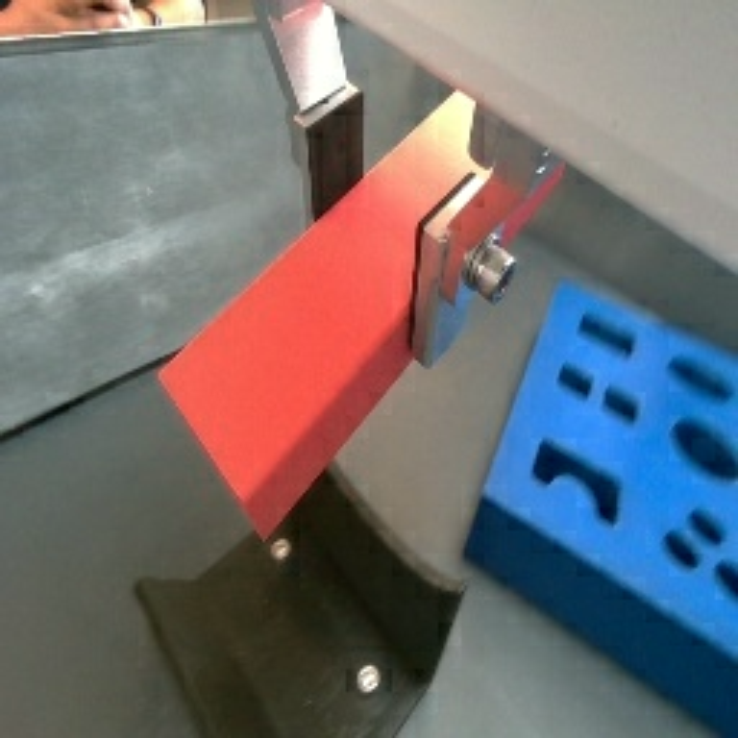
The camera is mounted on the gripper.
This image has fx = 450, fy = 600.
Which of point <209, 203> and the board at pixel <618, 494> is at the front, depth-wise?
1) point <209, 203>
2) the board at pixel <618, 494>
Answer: 2)
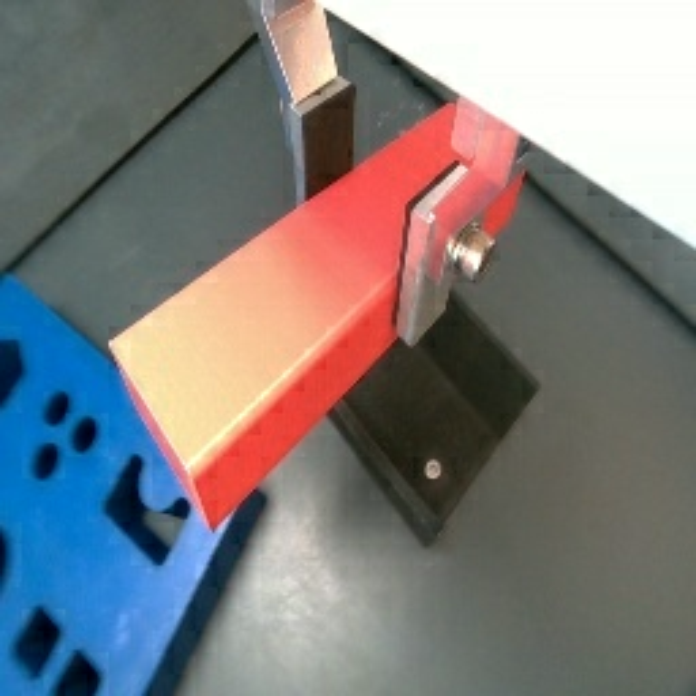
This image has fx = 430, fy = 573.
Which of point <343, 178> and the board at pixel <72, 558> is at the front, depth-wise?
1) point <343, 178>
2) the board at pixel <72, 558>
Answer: 1)
